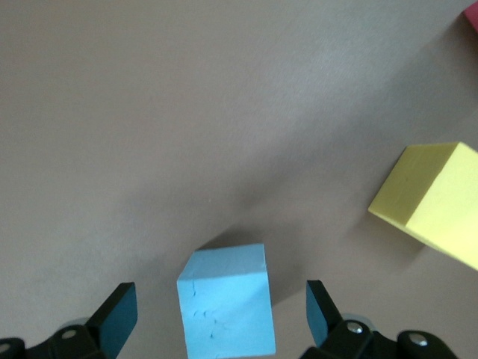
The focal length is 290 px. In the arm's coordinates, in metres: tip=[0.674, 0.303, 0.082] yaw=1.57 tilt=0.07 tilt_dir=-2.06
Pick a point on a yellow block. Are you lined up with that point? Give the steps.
Yellow block: at (427, 197)
Going straight down, the gripper lands at: (233, 242)
Offset right in the picture: about 0.130 m
Offset up in the picture: about 0.046 m
Picture right, in the arm's axes = (cos(yaw), sin(yaw)) = (cos(1.57), sin(1.57)) = (0.001, 1.000)
Picture up, in the arm's axes = (-sin(yaw), cos(yaw)) = (-1.000, 0.001)
Move = offset right * picture right + offset up * picture up = 0.130 * (0.001, 1.000) + 0.046 * (-1.000, 0.001) = (-0.046, 0.130) m
Target = tip + move = (0.674, 0.303) + (-0.046, 0.130) = (0.628, 0.433) m
Length of the move = sqrt((-0.046)^2 + 0.130^2) = 0.138 m
Lined up (within 0.02 m)? 0.138 >= 0.02, so no
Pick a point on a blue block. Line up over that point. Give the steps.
Blue block: at (222, 282)
Going straight down, the gripper lands at: (233, 242)
Offset right in the picture: about -0.004 m
Offset up in the picture: about -0.013 m
Picture right, in the arm's axes = (cos(yaw), sin(yaw)) = (cos(1.57), sin(1.57)) = (0.001, 1.000)
Picture up, in the arm's axes = (-sin(yaw), cos(yaw)) = (-1.000, 0.001)
Move = offset right * picture right + offset up * picture up = -0.004 * (0.001, 1.000) + (-0.013) * (-1.000, 0.001) = (0.013, -0.004) m
Target = tip + move = (0.674, 0.303) + (0.013, -0.004) = (0.687, 0.299) m
Length of the move = sqrt(0.013^2 + (-0.004)^2) = 0.014 m
Lined up before the move (within 0.02 m)? 0.014 < 0.02, so yes
